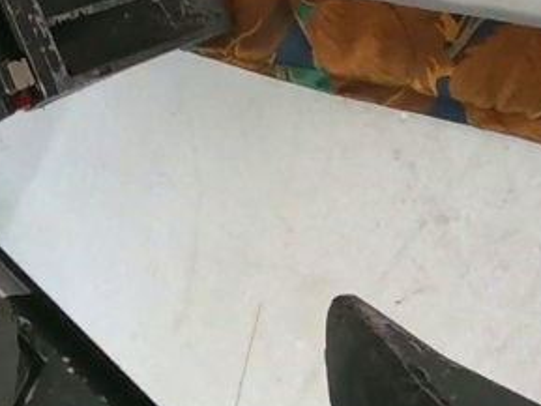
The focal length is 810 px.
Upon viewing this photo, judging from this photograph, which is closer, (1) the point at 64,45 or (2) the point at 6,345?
(2) the point at 6,345

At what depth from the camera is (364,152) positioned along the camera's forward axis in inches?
12.99

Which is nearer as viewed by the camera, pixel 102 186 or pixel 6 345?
pixel 6 345

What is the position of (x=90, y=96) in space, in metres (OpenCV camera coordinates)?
(-0.090, -0.053, 0.395)

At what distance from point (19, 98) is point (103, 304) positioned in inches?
5.67

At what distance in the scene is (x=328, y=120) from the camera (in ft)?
1.105

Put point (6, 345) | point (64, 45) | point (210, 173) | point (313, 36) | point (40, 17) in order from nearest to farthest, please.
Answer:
point (6, 345) < point (40, 17) < point (64, 45) < point (313, 36) < point (210, 173)

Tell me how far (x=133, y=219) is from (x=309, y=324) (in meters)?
0.101

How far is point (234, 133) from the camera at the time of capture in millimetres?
357

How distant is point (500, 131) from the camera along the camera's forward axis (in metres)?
0.304

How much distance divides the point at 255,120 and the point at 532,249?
0.408ft

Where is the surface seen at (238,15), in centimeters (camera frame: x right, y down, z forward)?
(-1.4, -7.6, 32.9)

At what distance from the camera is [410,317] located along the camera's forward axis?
1.052 feet

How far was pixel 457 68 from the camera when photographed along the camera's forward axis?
298 millimetres

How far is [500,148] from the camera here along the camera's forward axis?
306mm

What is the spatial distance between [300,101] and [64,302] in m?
0.160

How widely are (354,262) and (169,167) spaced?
0.325 feet

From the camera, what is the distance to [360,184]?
0.330 meters

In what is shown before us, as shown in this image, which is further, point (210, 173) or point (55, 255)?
point (55, 255)

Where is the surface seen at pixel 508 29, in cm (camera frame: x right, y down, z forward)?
(8.2, -6.1, 29.5)

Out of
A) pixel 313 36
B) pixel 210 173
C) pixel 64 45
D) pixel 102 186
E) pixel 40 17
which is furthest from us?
pixel 102 186

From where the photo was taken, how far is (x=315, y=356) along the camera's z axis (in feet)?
1.111
